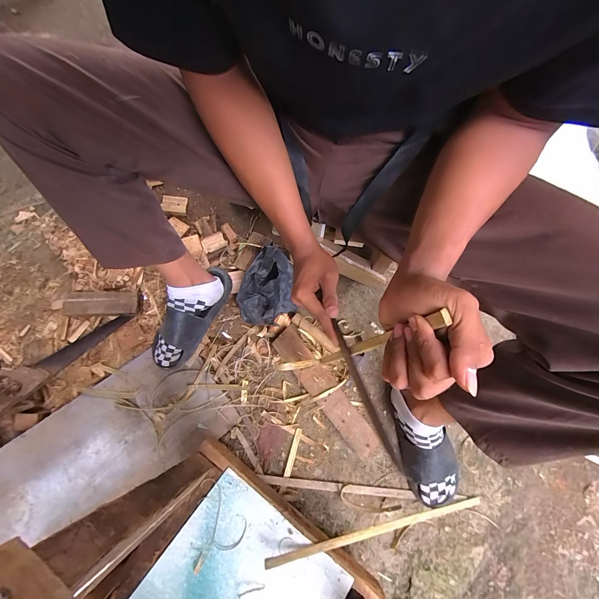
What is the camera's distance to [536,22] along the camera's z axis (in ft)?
0.602

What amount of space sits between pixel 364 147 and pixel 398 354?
11.29 inches

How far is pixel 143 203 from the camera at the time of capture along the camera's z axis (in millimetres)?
496

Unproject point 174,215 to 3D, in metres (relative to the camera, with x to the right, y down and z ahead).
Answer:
(-0.363, -0.243, 0.815)

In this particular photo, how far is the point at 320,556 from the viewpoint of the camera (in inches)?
19.10

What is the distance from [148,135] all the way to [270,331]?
0.464 m

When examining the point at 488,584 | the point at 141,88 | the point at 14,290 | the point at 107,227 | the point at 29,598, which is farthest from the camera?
the point at 14,290

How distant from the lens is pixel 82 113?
14.69 inches

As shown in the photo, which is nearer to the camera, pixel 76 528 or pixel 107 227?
pixel 76 528

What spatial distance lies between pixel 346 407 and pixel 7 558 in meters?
0.552

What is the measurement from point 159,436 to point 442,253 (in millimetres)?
654

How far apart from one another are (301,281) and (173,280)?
0.356m

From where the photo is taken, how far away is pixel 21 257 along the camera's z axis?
733 millimetres

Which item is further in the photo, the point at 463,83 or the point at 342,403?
the point at 342,403

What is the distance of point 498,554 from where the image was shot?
60.6cm

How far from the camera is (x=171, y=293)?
633 mm

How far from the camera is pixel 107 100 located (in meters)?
0.371

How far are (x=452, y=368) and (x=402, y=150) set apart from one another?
0.292 metres

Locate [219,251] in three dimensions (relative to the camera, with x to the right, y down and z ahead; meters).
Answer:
(-0.224, -0.134, 0.787)

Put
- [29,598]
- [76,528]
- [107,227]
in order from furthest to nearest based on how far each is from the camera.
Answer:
[107,227] → [76,528] → [29,598]

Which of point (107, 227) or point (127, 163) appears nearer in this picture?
point (127, 163)

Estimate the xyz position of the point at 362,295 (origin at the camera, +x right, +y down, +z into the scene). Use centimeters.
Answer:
(17.1, -1.2, 76.5)

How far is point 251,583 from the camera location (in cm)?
46.8
